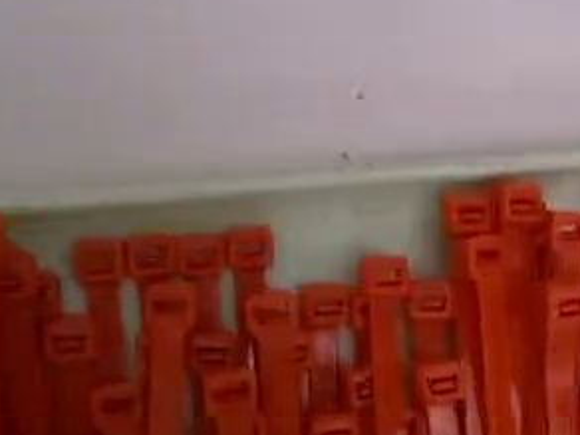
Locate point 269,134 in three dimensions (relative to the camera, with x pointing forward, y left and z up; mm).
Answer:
(160, 4, 17)

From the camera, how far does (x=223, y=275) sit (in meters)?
0.151

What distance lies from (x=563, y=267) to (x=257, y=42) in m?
0.076

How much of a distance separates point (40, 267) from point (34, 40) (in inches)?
1.77

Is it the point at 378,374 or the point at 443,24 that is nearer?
the point at 378,374

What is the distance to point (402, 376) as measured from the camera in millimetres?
149

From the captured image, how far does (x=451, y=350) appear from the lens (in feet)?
0.492

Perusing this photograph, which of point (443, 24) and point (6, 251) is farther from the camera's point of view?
point (443, 24)

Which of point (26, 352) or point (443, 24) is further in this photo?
point (443, 24)

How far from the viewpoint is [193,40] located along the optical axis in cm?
16.0

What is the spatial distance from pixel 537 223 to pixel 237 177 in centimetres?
6.0

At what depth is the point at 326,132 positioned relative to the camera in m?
0.161

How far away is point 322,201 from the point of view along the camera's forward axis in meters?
0.154

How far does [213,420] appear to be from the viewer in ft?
0.475

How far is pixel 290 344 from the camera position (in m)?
0.147

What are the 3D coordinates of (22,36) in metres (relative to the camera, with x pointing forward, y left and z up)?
(0.156, 0.052, 0.035)

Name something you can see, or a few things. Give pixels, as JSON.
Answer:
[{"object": "ties", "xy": [354, 386]}]

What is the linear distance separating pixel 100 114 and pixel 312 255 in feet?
0.164
